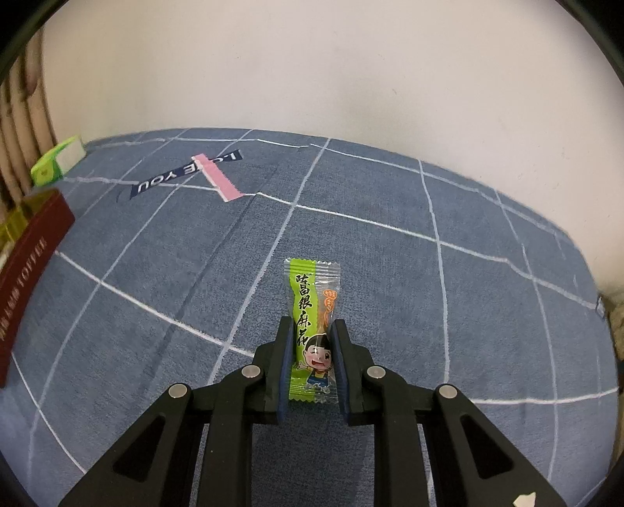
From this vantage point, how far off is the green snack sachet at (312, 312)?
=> 11.8 cm
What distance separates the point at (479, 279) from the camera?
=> 15.8 cm
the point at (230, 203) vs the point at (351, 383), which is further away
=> the point at (230, 203)
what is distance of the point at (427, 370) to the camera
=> 11.5 cm
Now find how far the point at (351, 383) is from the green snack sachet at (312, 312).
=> 4.9 cm
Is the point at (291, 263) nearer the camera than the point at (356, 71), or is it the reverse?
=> the point at (291, 263)
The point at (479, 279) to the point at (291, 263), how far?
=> 14.9 cm
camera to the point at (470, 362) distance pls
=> 11.7 cm
